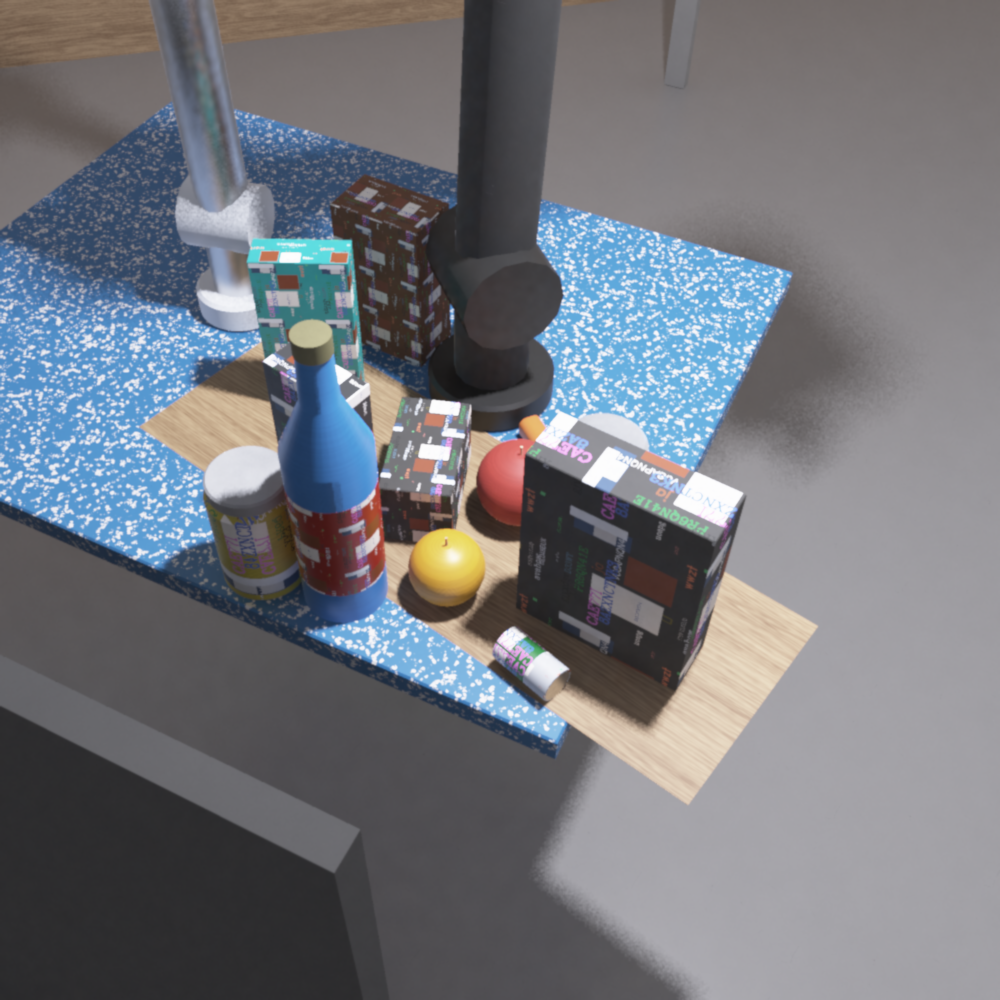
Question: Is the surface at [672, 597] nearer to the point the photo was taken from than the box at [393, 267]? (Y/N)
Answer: Y

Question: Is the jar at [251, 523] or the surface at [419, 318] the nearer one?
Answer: The jar at [251, 523]

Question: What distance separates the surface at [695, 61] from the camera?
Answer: ~3.210 m

